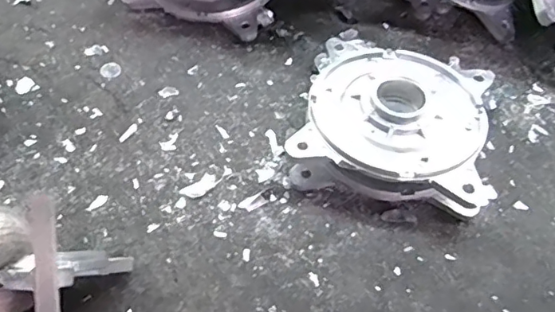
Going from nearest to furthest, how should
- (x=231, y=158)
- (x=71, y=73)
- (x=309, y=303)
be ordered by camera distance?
(x=309, y=303) < (x=231, y=158) < (x=71, y=73)

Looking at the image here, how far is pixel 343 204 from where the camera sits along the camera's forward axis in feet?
1.338

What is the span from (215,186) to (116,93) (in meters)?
0.131

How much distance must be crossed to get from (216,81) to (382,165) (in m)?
0.177

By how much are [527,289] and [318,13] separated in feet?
1.036

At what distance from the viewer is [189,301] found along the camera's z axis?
361 millimetres

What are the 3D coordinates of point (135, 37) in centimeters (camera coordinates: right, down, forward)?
(-13.6, -11.4, 49.7)

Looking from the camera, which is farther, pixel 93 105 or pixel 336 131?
pixel 93 105

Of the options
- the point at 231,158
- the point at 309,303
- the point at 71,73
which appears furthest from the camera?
the point at 71,73

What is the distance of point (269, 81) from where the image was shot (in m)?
0.473

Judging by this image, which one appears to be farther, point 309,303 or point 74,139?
point 74,139

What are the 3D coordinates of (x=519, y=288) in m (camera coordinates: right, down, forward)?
(0.175, 0.096, 0.374)

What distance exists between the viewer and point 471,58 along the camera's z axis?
49.7cm

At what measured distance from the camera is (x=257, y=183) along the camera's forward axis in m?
0.414

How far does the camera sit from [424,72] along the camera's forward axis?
44.0 cm

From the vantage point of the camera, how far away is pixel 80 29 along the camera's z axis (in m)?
0.499

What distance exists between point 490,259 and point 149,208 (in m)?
0.260

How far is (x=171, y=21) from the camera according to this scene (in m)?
0.505

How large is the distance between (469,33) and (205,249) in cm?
33.6

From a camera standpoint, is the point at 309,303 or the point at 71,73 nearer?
the point at 309,303

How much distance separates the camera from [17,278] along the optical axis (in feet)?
0.753

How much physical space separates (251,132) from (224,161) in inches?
1.45

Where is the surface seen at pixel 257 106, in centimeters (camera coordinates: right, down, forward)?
(-1.8, -4.4, 45.7)
